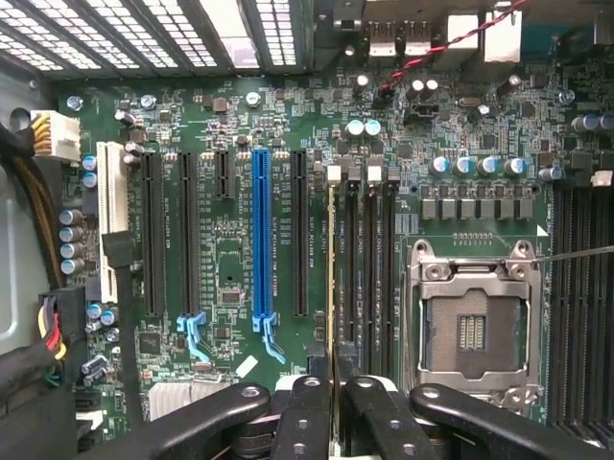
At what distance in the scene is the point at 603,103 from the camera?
201 mm

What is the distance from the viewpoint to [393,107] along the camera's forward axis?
0.204 meters

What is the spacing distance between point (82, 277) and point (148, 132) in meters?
0.090

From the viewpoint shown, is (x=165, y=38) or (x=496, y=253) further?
(x=496, y=253)

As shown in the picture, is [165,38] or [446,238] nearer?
[165,38]

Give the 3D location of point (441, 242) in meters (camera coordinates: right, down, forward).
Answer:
(0.074, 0.005, 0.207)

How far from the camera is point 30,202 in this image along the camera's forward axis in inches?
7.71

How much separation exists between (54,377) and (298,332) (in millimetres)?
127

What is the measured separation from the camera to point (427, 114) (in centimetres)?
19.7

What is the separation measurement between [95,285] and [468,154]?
0.716 ft

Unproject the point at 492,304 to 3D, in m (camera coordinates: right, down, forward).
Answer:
(0.102, 0.038, 0.205)

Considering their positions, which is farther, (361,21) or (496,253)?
(496,253)

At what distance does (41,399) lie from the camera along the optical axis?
175mm

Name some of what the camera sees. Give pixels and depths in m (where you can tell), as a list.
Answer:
- ram [331,278]
- green motherboard [231,278]: 0.211 m
- metal CPU socket [470,321]: 0.207 m

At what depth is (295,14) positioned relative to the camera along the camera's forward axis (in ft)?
0.475

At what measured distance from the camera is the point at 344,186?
0.203 metres

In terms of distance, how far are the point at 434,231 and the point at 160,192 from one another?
15.1 centimetres

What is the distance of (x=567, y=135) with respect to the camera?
0.203 meters
